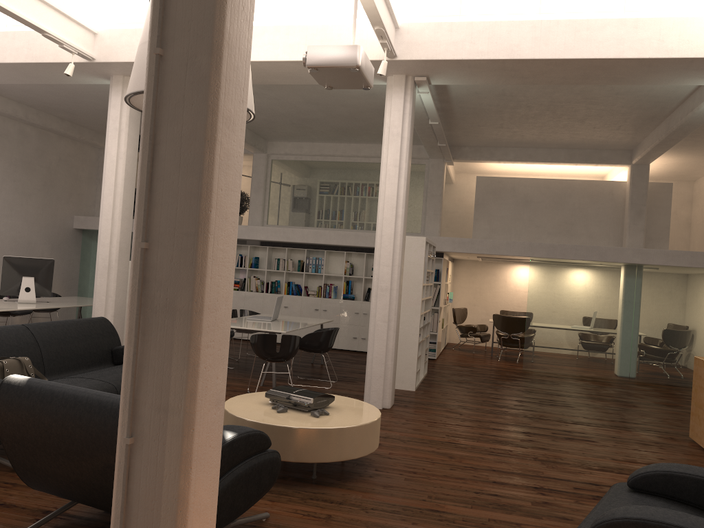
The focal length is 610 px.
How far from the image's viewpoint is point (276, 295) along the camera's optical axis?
51.6 feet

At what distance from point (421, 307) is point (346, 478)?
224 inches

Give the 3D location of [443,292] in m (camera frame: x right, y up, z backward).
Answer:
(2.31, -0.72, -15.45)

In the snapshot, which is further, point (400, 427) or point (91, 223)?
point (91, 223)

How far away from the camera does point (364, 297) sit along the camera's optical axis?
605 inches

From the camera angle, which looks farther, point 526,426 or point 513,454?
point 526,426

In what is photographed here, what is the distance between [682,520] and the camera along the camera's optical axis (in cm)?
325

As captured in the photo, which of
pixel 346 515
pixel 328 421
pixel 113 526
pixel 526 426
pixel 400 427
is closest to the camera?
pixel 113 526

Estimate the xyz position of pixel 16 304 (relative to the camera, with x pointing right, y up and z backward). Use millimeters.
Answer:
(-6251, -749, -11348)

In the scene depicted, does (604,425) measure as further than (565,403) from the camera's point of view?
No

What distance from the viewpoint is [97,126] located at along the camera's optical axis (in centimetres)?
1610

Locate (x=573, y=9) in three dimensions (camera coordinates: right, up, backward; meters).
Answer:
(3.27, 3.76, -8.99)

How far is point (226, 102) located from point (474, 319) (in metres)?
16.7

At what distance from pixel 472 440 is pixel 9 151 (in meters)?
12.6

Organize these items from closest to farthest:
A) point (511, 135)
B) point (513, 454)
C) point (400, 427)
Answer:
point (513, 454)
point (400, 427)
point (511, 135)

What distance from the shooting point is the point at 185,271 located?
294cm

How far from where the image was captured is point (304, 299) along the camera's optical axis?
15.6 metres

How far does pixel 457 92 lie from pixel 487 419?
5.69 meters

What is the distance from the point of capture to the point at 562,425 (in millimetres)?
8819

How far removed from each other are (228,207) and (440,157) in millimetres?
12624

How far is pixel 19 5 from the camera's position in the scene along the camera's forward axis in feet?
26.4

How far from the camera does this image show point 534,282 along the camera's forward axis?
46.9ft

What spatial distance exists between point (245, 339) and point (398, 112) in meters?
9.01
